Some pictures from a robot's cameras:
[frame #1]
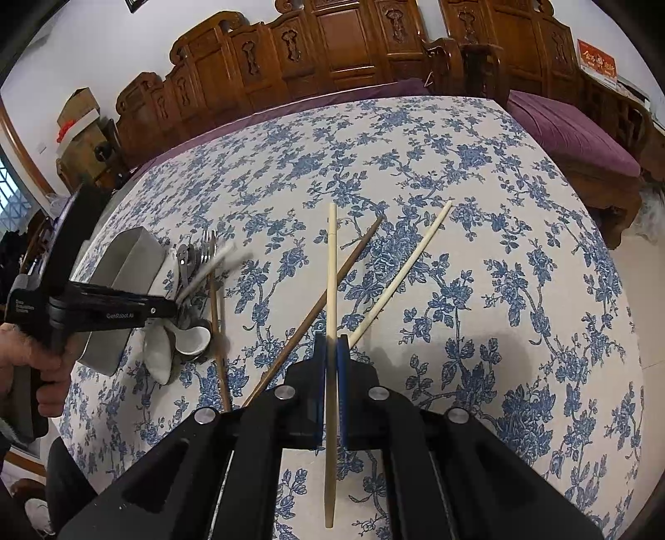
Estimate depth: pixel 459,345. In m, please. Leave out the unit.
0.157
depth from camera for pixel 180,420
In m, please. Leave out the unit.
0.173
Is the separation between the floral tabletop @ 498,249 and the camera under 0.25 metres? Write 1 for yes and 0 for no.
1
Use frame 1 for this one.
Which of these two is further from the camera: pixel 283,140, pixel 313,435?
pixel 283,140
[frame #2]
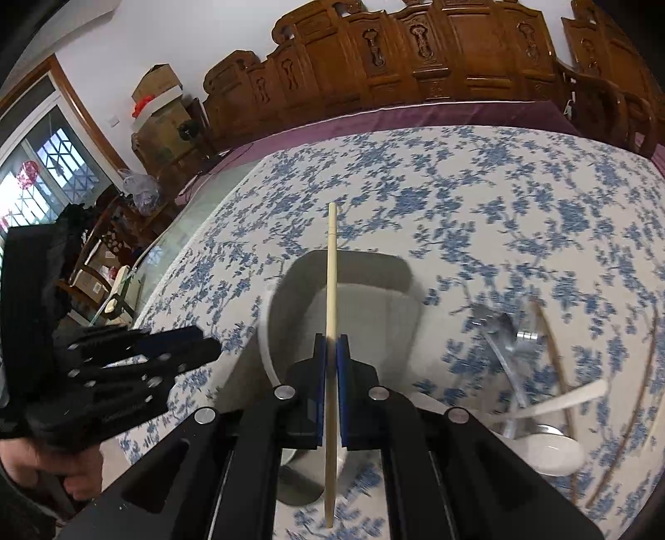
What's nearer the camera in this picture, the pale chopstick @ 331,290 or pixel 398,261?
pale chopstick @ 331,290
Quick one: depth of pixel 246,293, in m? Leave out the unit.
0.341
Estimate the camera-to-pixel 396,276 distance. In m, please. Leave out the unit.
0.224
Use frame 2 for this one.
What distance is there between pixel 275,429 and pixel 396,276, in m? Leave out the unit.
0.184
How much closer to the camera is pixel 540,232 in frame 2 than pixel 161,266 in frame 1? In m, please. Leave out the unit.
0.091
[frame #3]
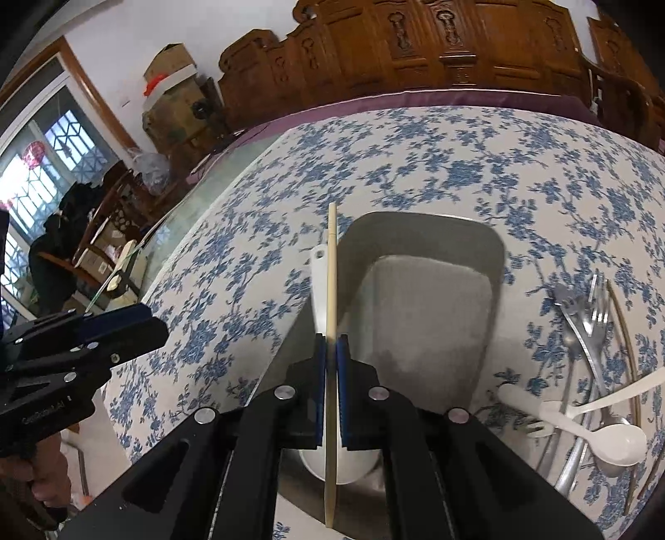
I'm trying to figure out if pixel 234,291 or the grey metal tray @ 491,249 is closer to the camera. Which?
grey metal tray @ 491,249
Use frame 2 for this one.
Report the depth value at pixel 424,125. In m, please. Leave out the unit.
0.701
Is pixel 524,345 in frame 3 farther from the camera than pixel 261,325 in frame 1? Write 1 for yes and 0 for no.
0
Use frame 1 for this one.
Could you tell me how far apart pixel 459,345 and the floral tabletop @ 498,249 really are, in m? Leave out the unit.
0.098
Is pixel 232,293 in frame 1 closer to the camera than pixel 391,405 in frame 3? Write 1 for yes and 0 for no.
0
